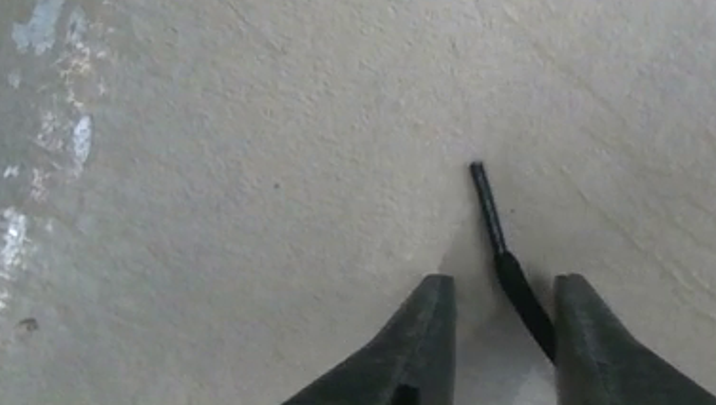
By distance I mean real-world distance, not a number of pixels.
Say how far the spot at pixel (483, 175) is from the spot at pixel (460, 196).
6 mm
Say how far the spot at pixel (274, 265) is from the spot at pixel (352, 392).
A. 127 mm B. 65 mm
B.
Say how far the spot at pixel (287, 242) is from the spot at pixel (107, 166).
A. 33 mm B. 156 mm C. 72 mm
A.
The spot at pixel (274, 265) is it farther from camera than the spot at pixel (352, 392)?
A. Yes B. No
A.
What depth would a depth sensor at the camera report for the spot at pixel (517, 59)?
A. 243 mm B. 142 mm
B.
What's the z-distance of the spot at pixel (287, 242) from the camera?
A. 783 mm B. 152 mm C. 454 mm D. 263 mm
B.
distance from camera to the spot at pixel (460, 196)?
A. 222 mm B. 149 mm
B.
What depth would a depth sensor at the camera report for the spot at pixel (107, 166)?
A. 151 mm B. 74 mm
A.
